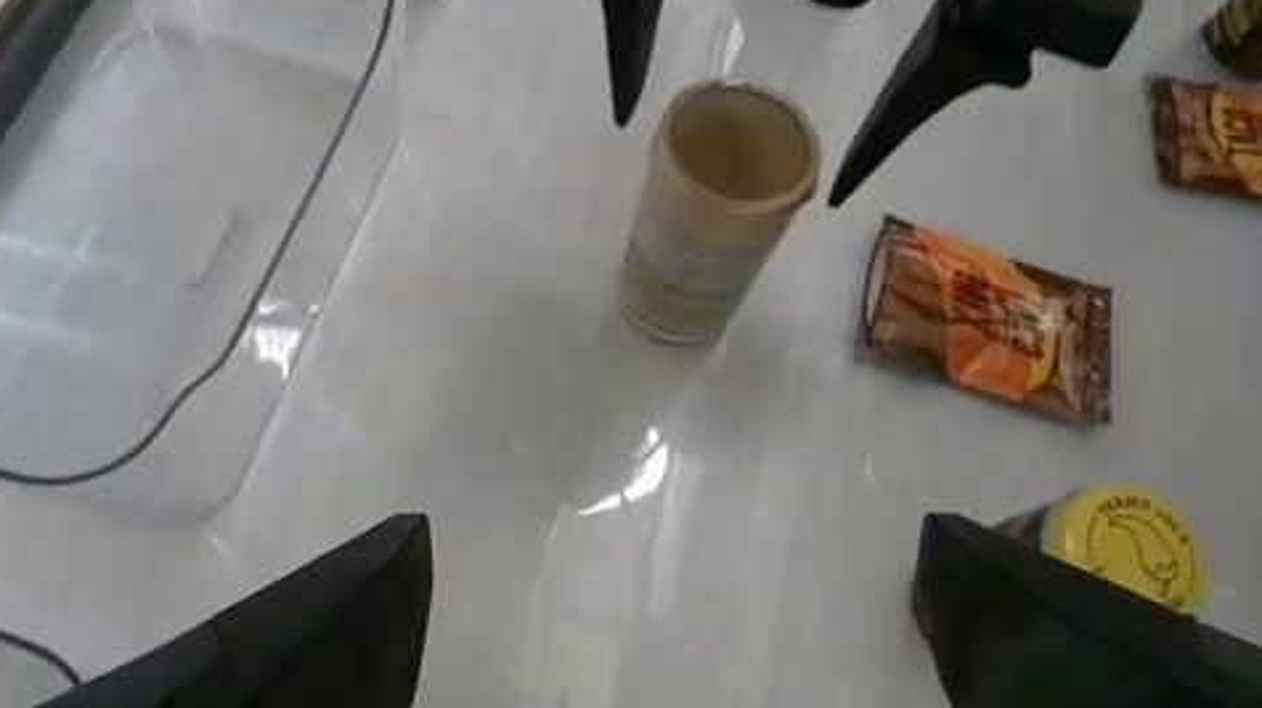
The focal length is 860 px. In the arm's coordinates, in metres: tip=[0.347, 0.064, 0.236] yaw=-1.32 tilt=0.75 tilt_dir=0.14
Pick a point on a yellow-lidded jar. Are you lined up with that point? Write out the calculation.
Yellow-lidded jar: pixel (1109, 529)
Going straight down, the gripper lands at: (570, 699)
Gap right in the picture: about 0.162 m
Gap up in the picture: about 0.044 m
Picture right, in the arm's axes = (cos(yaw), sin(yaw)) = (cos(-1.32), sin(-1.32)) = (0.248, -0.969)
Picture up, in the arm's axes = (-sin(yaw), cos(yaw)) = (0.969, 0.248)
Move = gap right * picture right + gap up * picture up = 0.162 * (0.248, -0.969) + 0.044 * (0.969, 0.248) = (0.083, -0.146) m
New position = tip + move = (0.347, 0.064) + (0.083, -0.146) = (0.430, -0.082) m
Distance to move = sqrt(0.083^2 + (-0.146)^2) = 0.168 m
Lined up (within 0.02 m)? 0.168 >= 0.02, so no
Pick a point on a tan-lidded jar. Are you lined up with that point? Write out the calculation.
Tan-lidded jar: pixel (733, 171)
Going straight down, the gripper lands at: (570, 699)
Gap right in the picture: about 0.053 m
Gap up in the picture: about 0.184 m
Picture right, in the arm's axes = (cos(yaw), sin(yaw)) = (cos(-1.32), sin(-1.32)) = (0.248, -0.969)
Picture up, in the arm's axes = (-sin(yaw), cos(yaw)) = (0.969, 0.248)
Move = gap right * picture right + gap up * picture up = 0.053 * (0.248, -0.969) + 0.184 * (0.969, 0.248) = (0.191, -0.006) m
New position = tip + move = (0.347, 0.064) + (0.191, -0.006) = (0.538, 0.058) m
Distance to move = sqrt(0.191^2 + (-0.006)^2) = 0.191 m
Lined up (within 0.02 m)? 0.191 >= 0.02, so no
